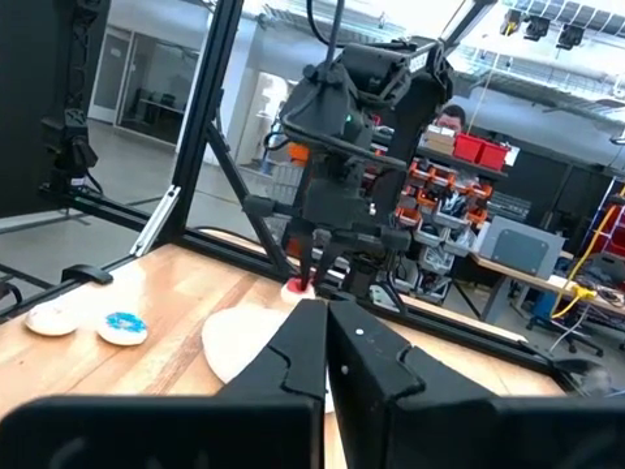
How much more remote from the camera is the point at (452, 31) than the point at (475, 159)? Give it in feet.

4.9 ft

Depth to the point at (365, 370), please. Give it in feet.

0.2 ft

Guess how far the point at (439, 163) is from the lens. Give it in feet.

7.2 ft

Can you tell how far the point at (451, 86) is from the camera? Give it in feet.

2.2 ft

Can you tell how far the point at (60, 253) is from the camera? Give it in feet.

7.7 ft

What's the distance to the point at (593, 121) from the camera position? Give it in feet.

14.1 ft

